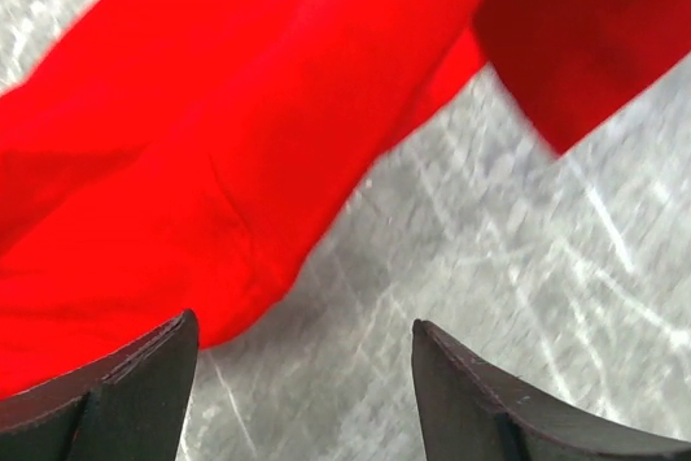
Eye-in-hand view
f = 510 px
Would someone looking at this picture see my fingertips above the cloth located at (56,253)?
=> No.
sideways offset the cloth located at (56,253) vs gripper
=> 11.7 cm left.
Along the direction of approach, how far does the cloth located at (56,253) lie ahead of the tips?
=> 6.9 cm.
